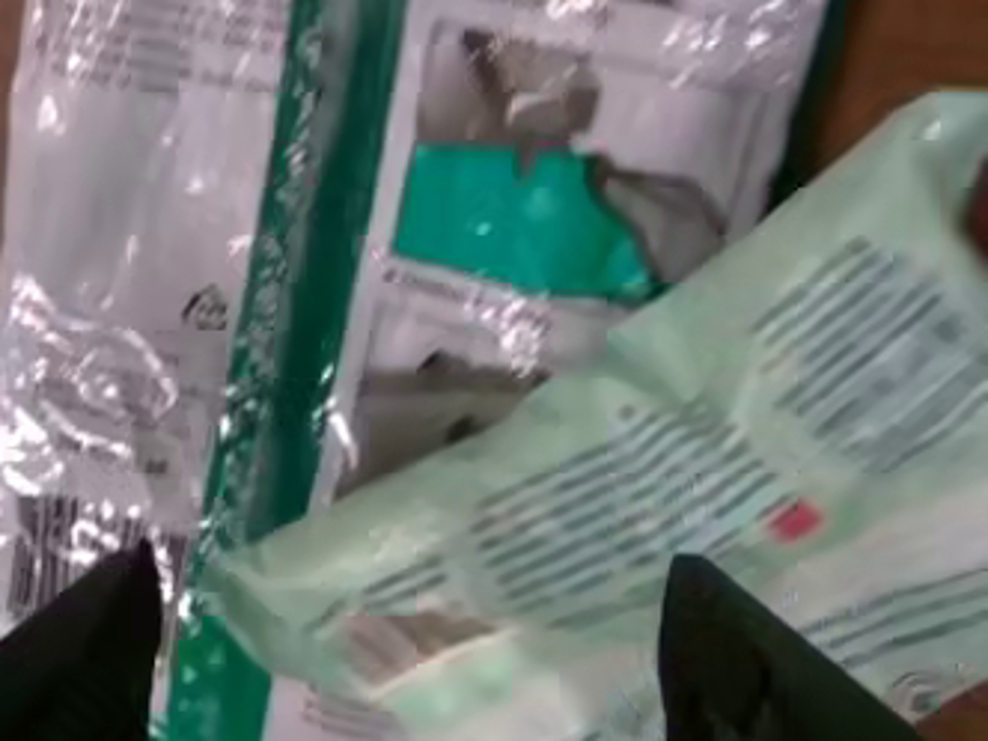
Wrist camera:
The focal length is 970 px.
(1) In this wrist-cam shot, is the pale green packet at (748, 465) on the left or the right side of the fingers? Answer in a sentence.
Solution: Measured against the claw, the pale green packet at (748, 465) lies right.
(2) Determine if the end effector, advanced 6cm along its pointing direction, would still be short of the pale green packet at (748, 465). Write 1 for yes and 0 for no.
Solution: 0
